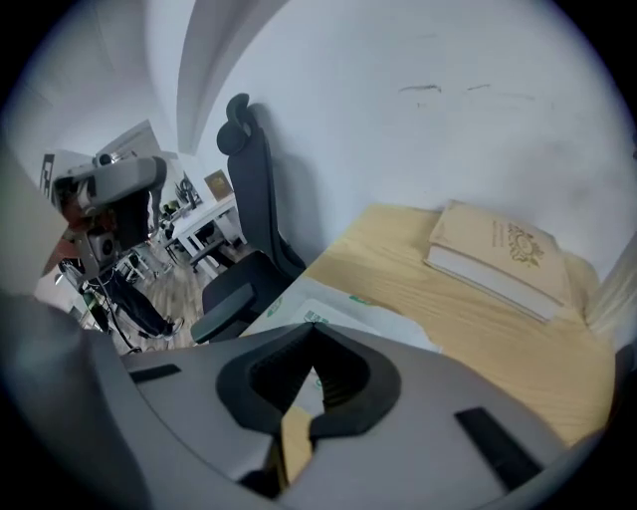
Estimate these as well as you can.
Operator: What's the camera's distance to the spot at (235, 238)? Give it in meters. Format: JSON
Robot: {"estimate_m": 2.237}
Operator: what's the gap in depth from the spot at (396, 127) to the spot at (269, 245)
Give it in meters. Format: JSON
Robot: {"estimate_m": 0.295}
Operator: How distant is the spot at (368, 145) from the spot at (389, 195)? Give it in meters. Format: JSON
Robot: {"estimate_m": 0.133}
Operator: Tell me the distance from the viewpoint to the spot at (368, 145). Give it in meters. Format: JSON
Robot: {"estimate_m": 0.300}
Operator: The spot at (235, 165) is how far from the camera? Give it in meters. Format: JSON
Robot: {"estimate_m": 0.584}
